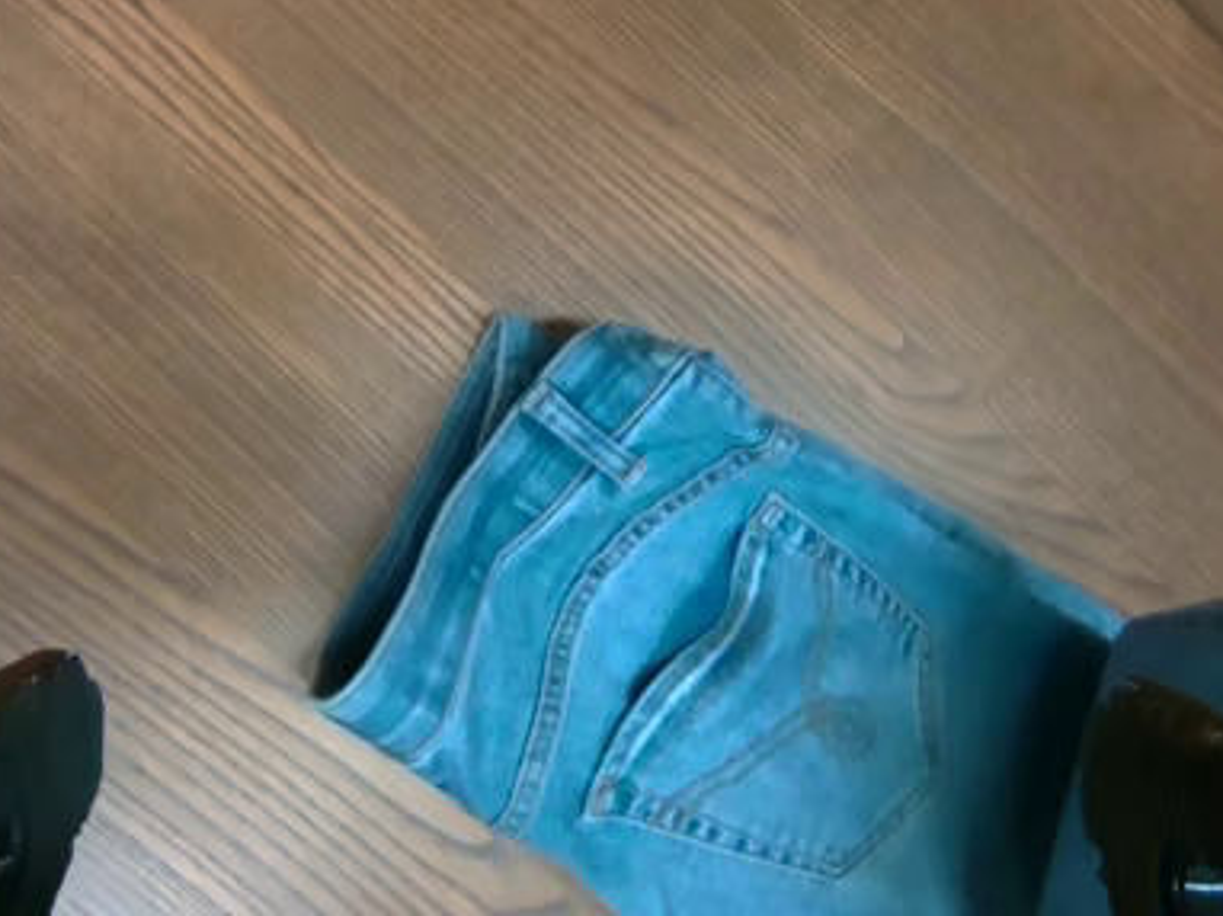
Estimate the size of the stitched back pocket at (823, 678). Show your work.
Real size ≈ 12.8 cm
Edges: (718, 843), (884, 585)
Size in the image = √((884 − 718)² + (843 − 585)²) = 307 px
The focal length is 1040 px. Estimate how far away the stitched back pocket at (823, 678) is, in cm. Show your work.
Depth = focal length × real size ÷ size in the image = 1040 × 12.8 ÷ 307 = 43.4 cm
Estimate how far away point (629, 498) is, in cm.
41.2
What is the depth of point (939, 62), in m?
0.515
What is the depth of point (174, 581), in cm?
40.1
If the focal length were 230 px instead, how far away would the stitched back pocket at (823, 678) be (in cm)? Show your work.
Depth = focal length × real size ÷ size in the image = 230 × 12.8 ÷ 307 = 9.6 cm
